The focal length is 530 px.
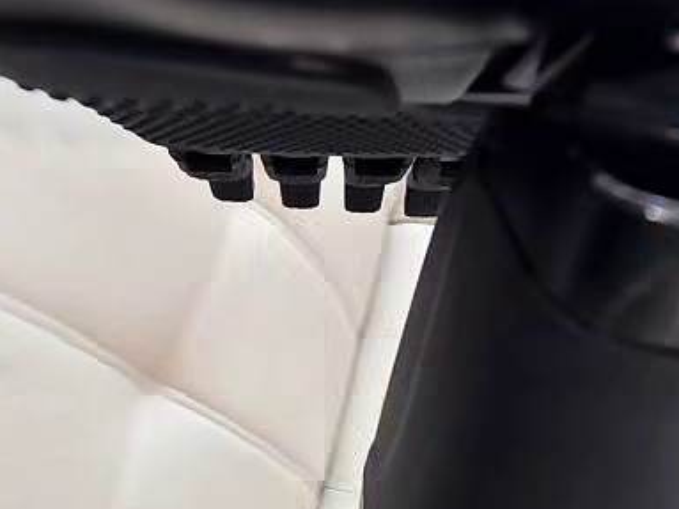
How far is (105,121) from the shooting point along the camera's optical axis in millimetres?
338

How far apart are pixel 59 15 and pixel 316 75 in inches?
0.92

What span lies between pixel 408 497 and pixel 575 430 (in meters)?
0.027

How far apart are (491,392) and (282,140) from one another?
4.3 centimetres

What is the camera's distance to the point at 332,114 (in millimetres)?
61

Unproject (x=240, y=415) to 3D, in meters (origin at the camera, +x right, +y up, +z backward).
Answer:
(-0.072, -0.117, -0.376)

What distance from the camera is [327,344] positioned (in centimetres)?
45.4

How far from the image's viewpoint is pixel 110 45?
50 mm

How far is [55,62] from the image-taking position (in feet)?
0.176

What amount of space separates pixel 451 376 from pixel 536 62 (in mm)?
35

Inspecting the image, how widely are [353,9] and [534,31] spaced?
1.7 cm

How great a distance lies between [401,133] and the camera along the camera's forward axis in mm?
68

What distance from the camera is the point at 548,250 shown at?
0.165 feet

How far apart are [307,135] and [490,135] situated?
24mm

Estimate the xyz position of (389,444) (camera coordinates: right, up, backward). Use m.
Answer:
(0.007, -0.028, -0.075)

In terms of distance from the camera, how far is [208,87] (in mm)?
55

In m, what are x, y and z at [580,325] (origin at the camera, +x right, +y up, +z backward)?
(0.023, -0.007, -0.050)

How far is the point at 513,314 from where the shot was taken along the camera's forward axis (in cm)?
5.4
